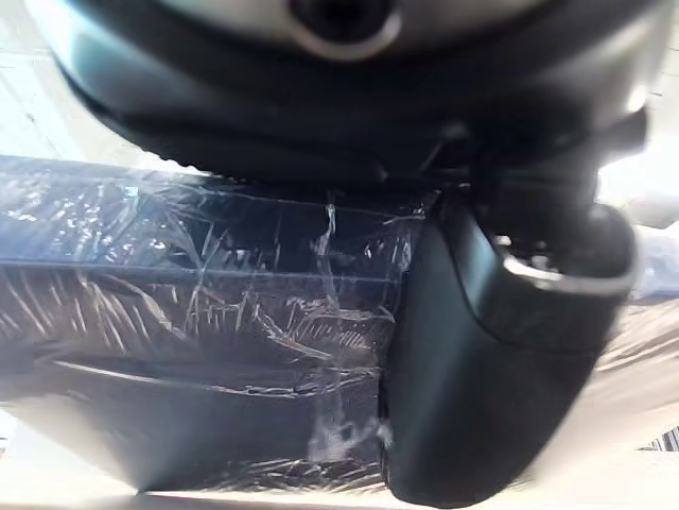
<question>Where along the depth axis is the spot at pixel (x=514, y=251), counting from the camera? (Unit: centimetres) Digits only.</question>
<answer>5</answer>
<question>distance camera the spot at pixel (x=398, y=428)
(Unit: centimetres) Digits only.</question>
<answer>7</answer>
<question>What's the camera's distance to the spot at pixel (x=414, y=327)? (Unit: centimetres) Digits only.</question>
<answer>6</answer>
<question>please estimate depth for the spot at pixel (x=345, y=412)
(Unit: centimetres) Digits only.</question>
<answer>10</answer>
<question>Give the depth of the spot at pixel (x=371, y=118) relative to the camera. (Unit: centimetres) Digits only.</question>
<answer>5</answer>
